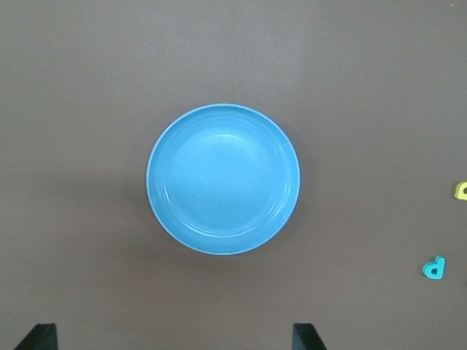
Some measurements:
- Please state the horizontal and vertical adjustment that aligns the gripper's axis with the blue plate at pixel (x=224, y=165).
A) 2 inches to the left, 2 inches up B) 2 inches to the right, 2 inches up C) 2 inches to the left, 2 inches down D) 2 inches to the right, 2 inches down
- B
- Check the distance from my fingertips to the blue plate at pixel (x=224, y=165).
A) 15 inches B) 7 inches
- A
